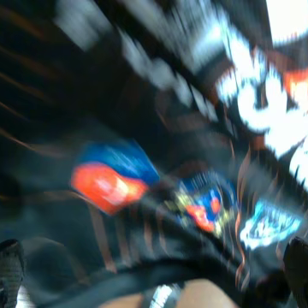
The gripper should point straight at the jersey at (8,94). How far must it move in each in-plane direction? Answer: 5.9 cm to the left, 4.5 cm up.
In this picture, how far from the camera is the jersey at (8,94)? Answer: 11.2 cm.
